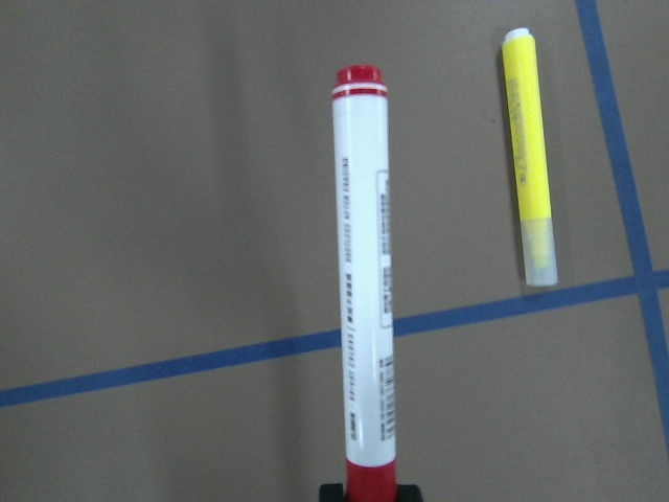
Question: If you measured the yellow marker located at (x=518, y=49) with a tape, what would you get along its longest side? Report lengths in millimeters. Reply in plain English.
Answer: The length of the yellow marker located at (x=518, y=49) is about 129 mm.

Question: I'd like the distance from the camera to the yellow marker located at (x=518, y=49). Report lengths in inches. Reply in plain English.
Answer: The z-distance from the camera to the yellow marker located at (x=518, y=49) is 9.5 in.

